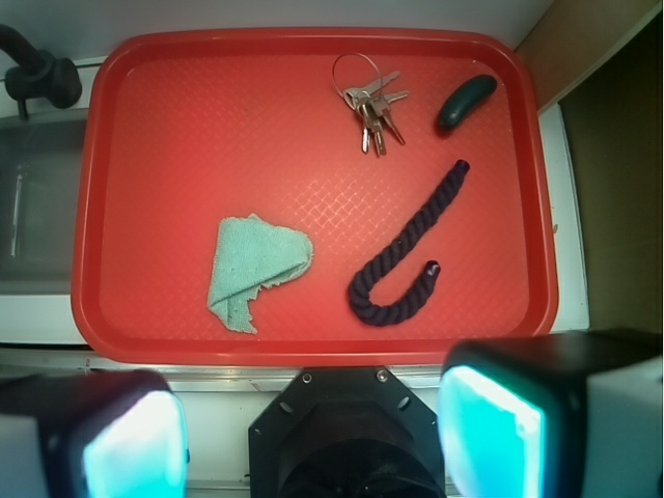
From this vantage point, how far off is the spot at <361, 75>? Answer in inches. 12.7 inches
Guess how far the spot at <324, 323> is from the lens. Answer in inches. 11.6 inches
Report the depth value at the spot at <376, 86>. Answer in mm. 320 millimeters
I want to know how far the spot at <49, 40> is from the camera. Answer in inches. 12.0 inches
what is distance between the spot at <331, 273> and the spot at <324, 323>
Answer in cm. 4.3 centimeters
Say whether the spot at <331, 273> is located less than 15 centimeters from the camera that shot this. no
